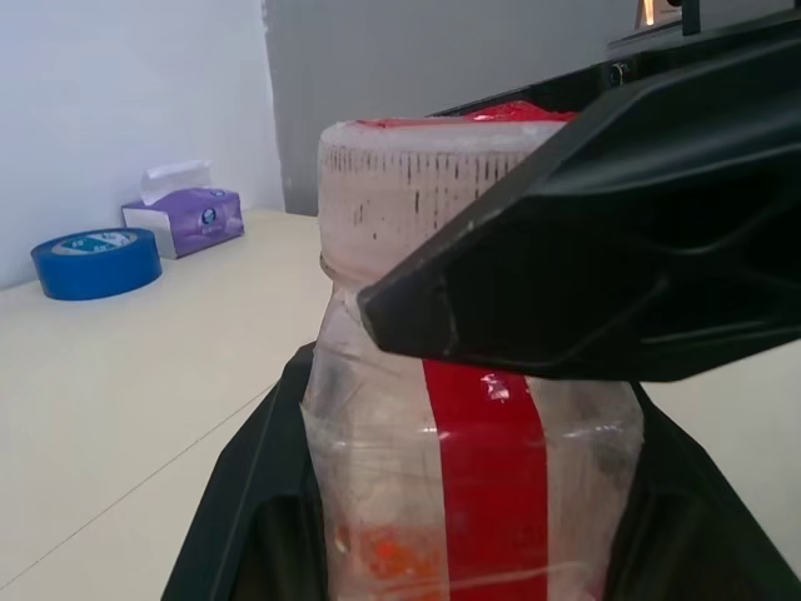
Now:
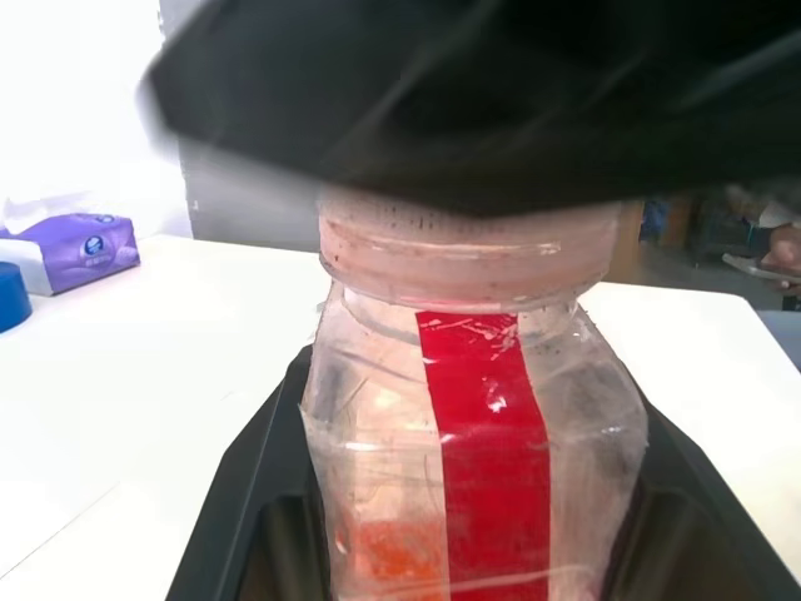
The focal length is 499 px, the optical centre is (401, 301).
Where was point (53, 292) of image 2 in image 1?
[177, 256]
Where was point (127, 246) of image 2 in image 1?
[234, 217]
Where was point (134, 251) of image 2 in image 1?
[239, 221]
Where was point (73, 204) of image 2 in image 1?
[192, 180]
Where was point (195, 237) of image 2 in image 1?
[287, 210]
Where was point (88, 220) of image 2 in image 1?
[204, 194]
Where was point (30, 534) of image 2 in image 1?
[190, 433]
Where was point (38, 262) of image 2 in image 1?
[167, 229]
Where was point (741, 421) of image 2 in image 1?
out of view
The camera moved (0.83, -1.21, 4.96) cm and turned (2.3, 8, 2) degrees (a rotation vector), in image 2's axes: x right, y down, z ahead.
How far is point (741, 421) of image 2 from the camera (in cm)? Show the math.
Match in image 1: out of view, so can't triangulate
Depth: about 31.1 cm
